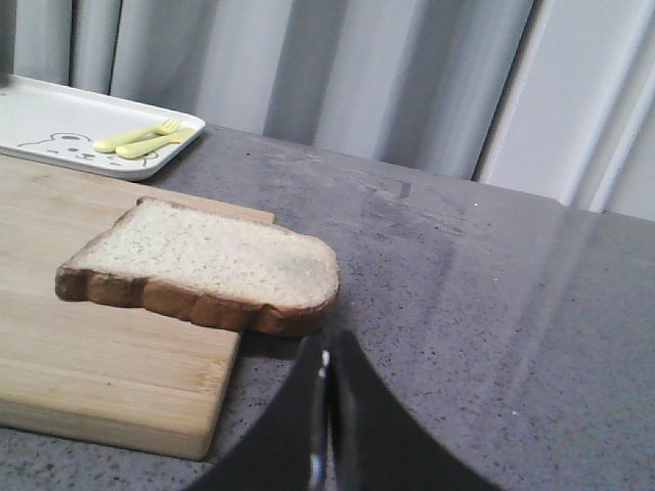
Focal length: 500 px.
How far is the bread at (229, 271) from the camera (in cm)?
26.7
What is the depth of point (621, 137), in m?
0.693
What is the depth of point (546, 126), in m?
0.705
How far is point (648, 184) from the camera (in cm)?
73.6
